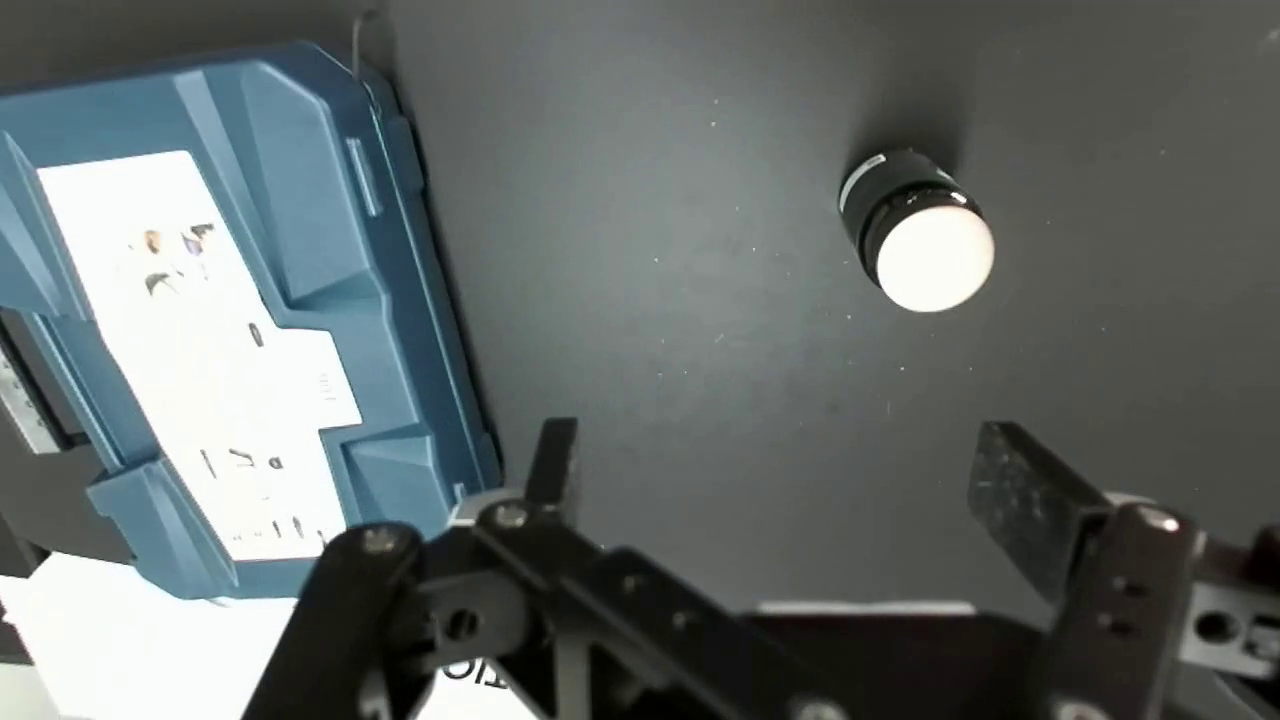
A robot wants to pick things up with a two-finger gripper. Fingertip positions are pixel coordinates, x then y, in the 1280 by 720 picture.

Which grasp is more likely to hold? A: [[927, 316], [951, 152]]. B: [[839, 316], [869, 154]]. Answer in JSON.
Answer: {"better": "A", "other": "slips"}

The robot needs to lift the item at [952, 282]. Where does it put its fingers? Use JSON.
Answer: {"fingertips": [[849, 282], [987, 189]]}

